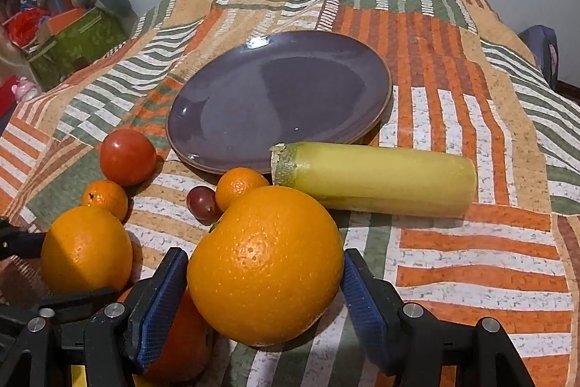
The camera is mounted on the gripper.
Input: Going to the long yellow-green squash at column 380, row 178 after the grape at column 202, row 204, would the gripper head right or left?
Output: right
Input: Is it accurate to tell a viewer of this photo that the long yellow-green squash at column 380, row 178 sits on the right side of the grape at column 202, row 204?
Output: yes
